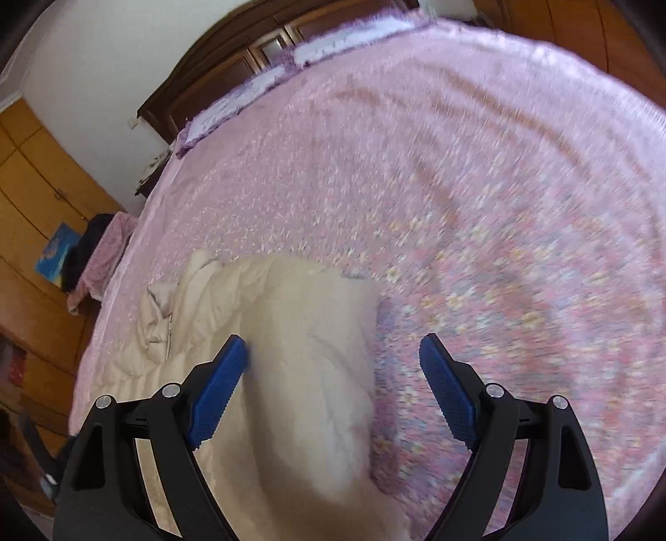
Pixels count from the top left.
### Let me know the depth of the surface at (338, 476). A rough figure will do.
8cm.

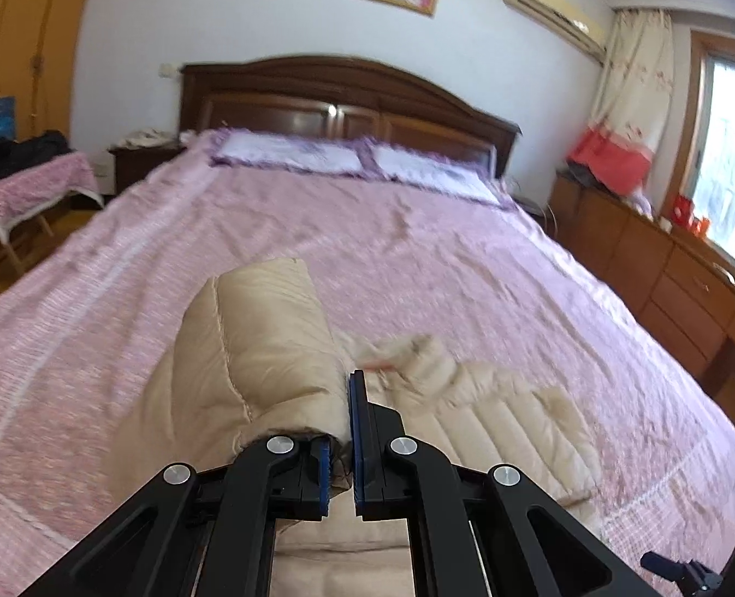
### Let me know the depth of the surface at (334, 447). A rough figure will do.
9cm.

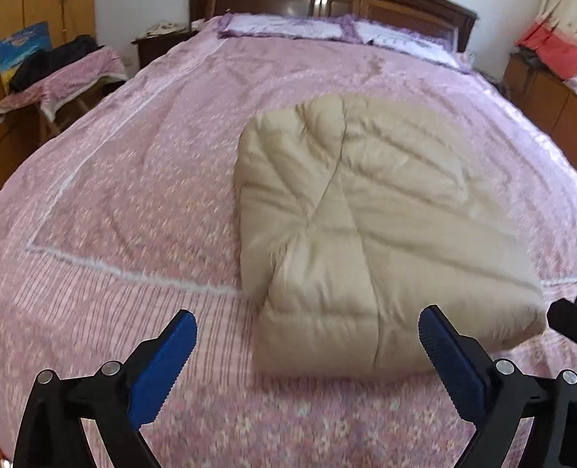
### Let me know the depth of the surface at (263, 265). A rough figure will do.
15cm.

